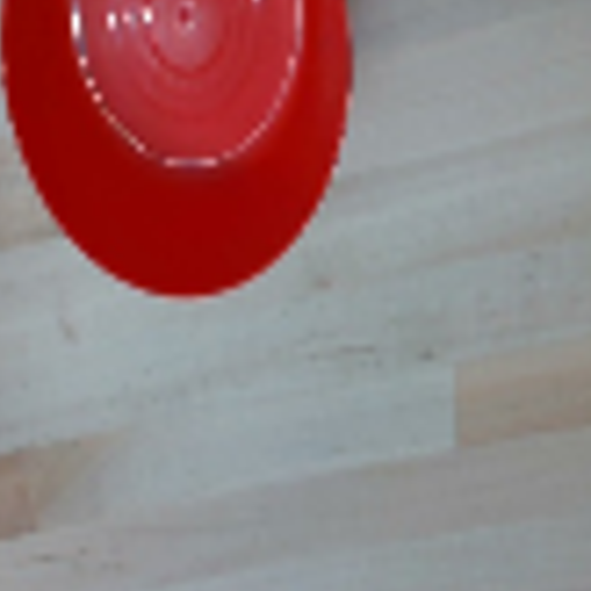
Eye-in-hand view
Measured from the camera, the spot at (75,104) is thirty-two centimetres away.
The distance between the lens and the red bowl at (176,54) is thirty-two centimetres.
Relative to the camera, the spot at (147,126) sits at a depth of thirty-three centimetres.
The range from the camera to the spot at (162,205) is thirty-three centimetres.
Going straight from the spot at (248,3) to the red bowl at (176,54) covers three centimetres.
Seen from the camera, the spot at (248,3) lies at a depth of thirty-two centimetres.
